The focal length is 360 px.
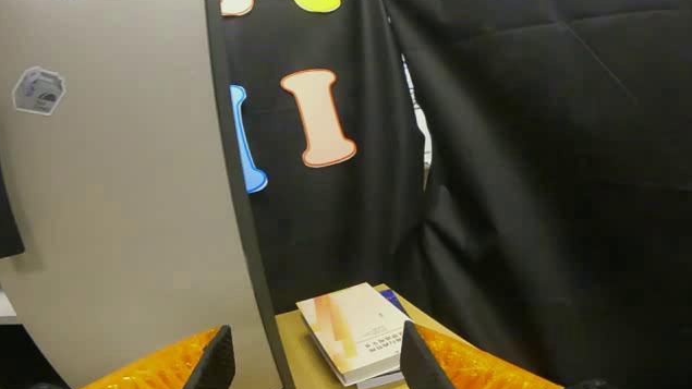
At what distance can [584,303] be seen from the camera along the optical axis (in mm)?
628

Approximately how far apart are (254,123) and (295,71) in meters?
0.21

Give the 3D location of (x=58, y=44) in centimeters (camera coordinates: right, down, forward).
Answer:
(-25.4, -15.2, 20.3)

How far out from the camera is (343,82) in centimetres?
95.8

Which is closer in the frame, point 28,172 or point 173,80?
point 28,172

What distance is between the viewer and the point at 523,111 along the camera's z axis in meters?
0.68

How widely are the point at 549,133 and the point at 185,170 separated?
2.228 feet

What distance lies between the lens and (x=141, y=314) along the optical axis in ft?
0.96

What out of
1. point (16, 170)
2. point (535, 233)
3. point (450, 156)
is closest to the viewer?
point (16, 170)

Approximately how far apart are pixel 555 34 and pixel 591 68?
10.9 centimetres

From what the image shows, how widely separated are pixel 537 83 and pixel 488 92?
0.489 ft

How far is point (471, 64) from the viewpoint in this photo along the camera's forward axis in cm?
76.1

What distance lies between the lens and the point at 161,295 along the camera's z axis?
307 mm

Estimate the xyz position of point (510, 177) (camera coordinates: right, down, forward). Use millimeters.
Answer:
(395, -44, 768)

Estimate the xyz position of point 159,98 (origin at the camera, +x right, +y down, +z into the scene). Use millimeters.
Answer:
(-172, -101, 279)

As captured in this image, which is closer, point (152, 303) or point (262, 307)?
point (152, 303)

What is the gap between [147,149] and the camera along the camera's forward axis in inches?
11.06

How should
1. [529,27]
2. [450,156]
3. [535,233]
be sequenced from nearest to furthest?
[529,27] → [535,233] → [450,156]

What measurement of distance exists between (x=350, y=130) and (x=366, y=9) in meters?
0.46

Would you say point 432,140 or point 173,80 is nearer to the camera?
point 173,80

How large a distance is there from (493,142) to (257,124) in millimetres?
592

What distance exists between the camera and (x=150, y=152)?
283mm

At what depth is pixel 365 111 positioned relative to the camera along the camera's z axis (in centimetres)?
98.6
